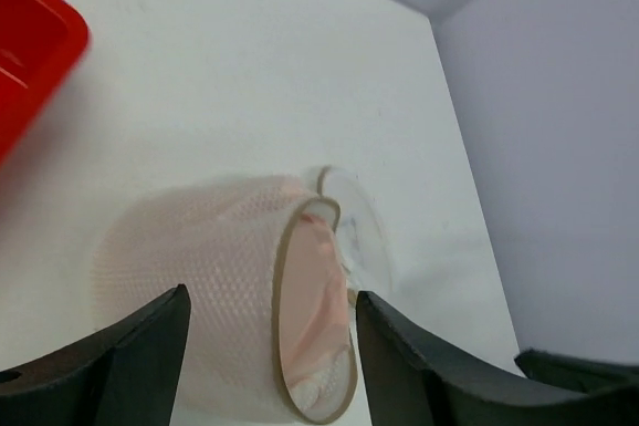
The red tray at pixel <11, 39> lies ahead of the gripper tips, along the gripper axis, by 18.7 cm.
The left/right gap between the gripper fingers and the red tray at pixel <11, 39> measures 17.1 cm to the left.
